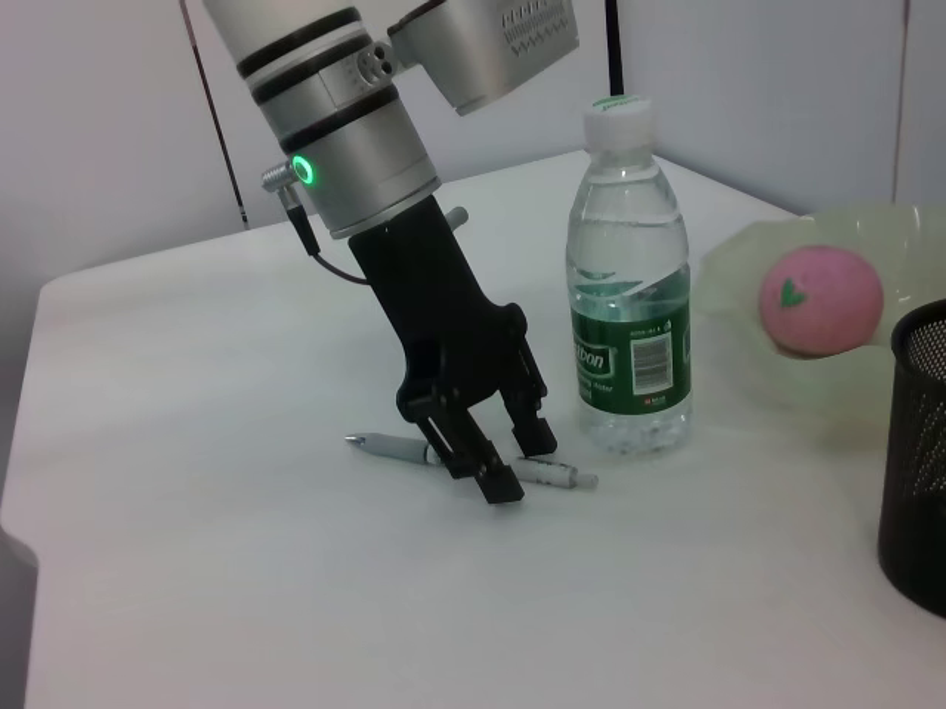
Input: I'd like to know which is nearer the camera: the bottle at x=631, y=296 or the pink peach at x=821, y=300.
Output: Comparing how far the bottle at x=631, y=296 and the pink peach at x=821, y=300 are from the camera, the nearer is the bottle.
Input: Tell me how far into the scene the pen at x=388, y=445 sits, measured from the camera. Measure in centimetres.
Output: The pen at x=388, y=445 is at a depth of 51.1 cm.
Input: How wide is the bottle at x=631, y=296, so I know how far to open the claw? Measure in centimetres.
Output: A gripper closing on the bottle at x=631, y=296 needs an opening of about 5.8 cm.
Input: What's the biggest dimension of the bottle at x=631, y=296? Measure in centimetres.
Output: In the real world, the longest dimension of the bottle at x=631, y=296 is about 17.8 cm.
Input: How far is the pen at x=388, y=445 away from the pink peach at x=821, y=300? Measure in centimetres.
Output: The distance separating the pen at x=388, y=445 and the pink peach at x=821, y=300 is roughly 25.7 cm.
